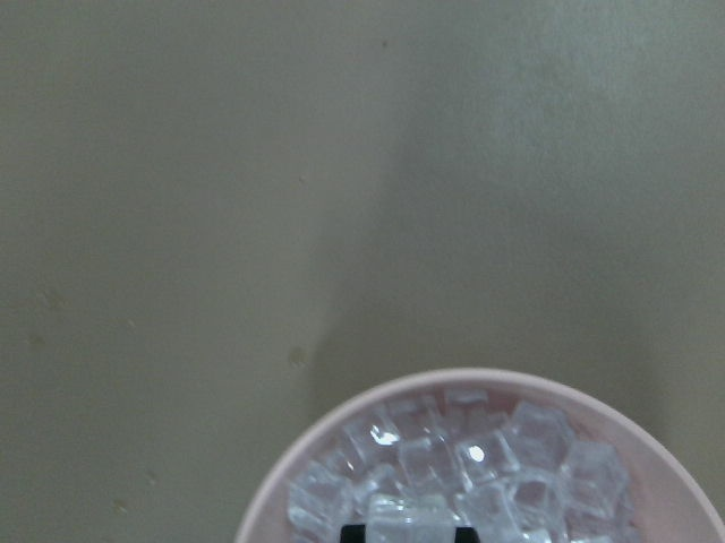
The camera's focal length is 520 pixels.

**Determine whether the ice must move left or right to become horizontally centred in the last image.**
Left

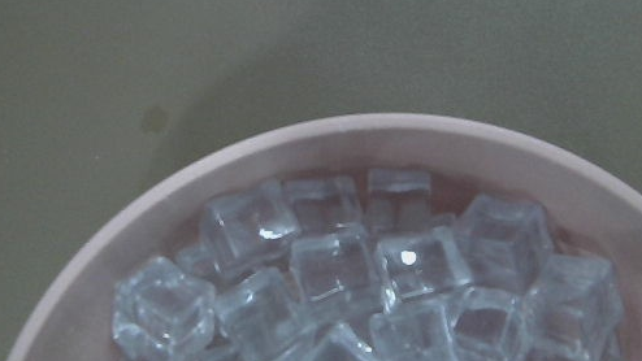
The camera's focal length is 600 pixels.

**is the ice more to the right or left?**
Right

